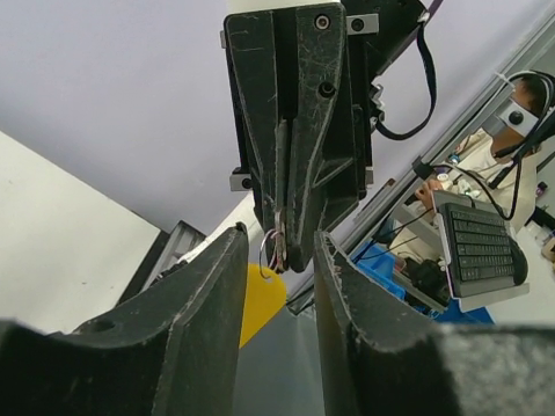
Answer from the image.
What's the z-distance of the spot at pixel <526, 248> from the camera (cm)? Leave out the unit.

289.5

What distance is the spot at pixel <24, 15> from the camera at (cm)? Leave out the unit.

78.4

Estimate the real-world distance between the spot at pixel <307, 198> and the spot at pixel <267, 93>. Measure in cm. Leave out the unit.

5.4

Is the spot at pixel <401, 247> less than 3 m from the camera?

yes

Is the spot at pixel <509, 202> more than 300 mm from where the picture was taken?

yes

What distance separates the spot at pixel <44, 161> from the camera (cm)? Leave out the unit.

83.7

